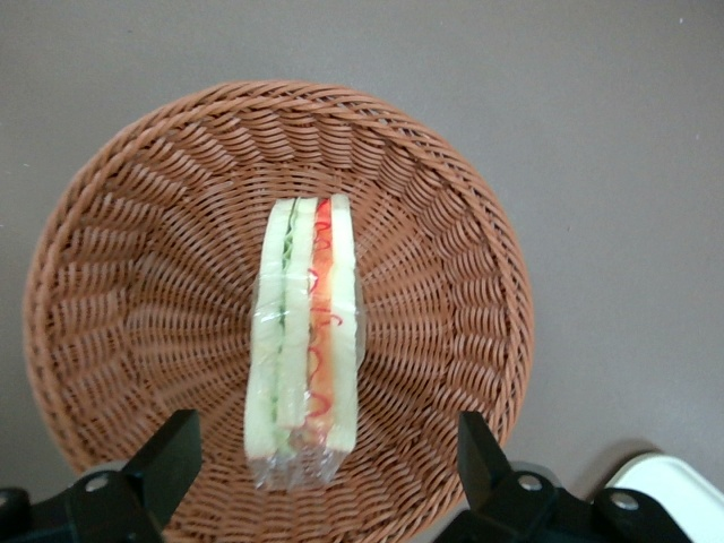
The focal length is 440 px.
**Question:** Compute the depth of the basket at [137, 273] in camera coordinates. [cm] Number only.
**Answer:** 28.9

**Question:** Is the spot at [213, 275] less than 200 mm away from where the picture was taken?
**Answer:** No.

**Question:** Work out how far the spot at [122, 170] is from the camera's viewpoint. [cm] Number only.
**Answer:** 24.1

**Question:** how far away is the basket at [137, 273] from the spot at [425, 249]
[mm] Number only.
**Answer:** 192

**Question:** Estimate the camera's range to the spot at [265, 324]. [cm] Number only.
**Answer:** 21.0

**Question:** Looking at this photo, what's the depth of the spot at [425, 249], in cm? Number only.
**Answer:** 29.6

